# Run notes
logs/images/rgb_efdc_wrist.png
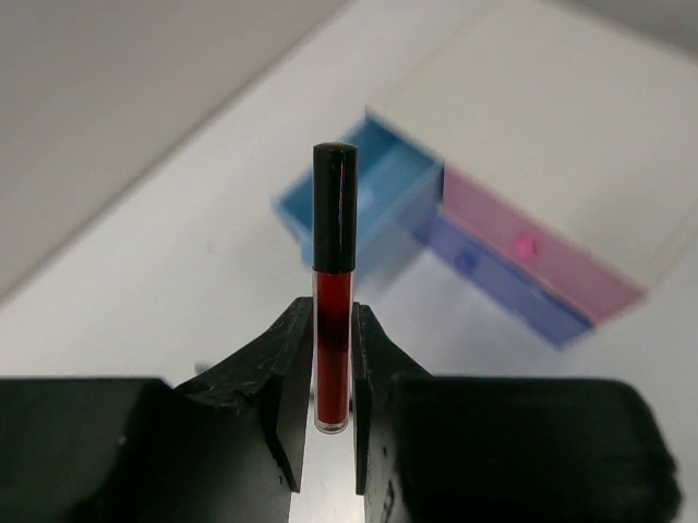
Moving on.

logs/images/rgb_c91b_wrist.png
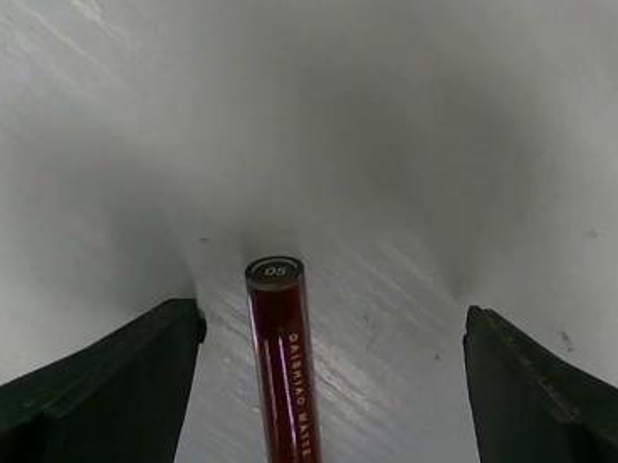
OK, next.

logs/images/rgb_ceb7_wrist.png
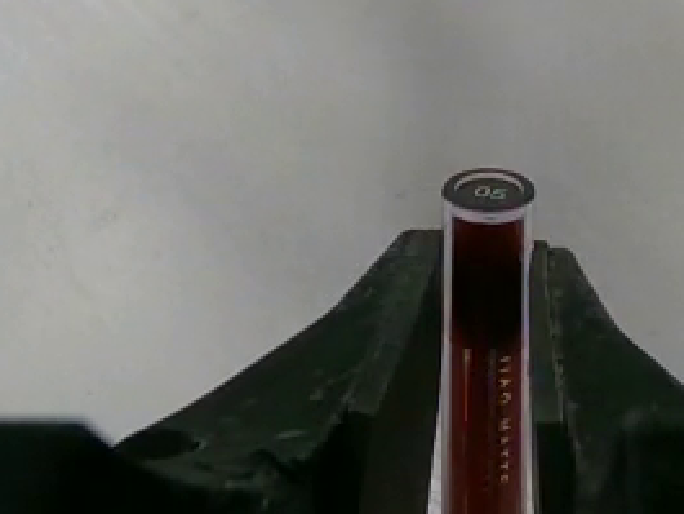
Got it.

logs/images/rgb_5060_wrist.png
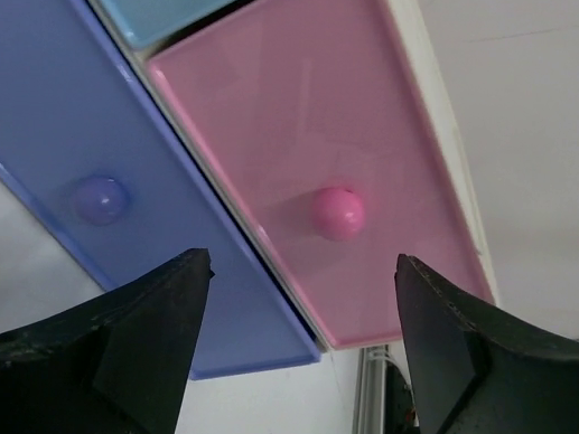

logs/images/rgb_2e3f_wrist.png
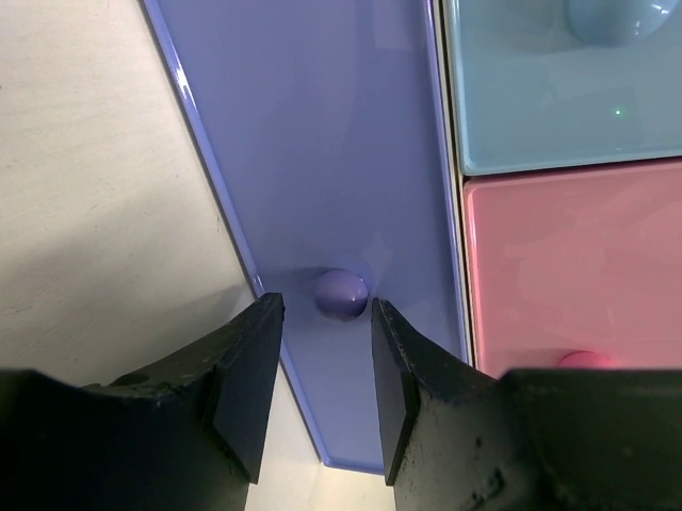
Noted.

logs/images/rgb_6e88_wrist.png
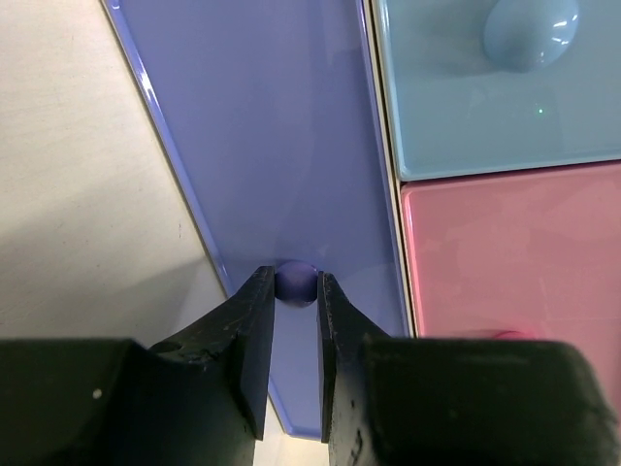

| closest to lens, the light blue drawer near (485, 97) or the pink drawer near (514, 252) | The light blue drawer |
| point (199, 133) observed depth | 128 mm |
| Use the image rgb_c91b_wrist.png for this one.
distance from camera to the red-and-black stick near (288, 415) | 154 mm |
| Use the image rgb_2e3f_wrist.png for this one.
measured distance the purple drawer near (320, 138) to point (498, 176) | 50 mm |
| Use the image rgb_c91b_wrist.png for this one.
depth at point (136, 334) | 121 mm |
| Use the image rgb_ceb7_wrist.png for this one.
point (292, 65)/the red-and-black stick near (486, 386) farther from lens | Point (292, 65) |
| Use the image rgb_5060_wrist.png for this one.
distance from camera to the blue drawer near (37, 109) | 156 mm |
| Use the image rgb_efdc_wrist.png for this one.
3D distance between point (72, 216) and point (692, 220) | 602 mm |
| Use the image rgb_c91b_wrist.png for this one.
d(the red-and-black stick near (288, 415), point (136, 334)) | 49 mm |
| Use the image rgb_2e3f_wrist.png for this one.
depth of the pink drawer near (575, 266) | 121 mm |
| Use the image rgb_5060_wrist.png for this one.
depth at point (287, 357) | 209 mm |
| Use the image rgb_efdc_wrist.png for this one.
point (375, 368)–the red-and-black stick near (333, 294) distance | 53 mm |
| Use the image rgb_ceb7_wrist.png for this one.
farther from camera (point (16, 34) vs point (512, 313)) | Point (16, 34) |
